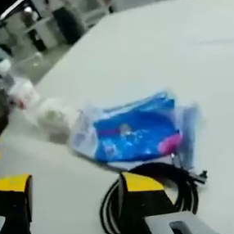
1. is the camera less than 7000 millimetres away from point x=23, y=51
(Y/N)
Y
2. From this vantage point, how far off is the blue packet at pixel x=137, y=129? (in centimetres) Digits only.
26.0
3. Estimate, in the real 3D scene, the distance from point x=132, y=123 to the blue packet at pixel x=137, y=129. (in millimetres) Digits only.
12
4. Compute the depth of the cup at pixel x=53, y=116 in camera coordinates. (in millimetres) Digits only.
300
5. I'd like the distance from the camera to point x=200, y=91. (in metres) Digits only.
0.295
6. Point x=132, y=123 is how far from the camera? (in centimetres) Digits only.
26.1
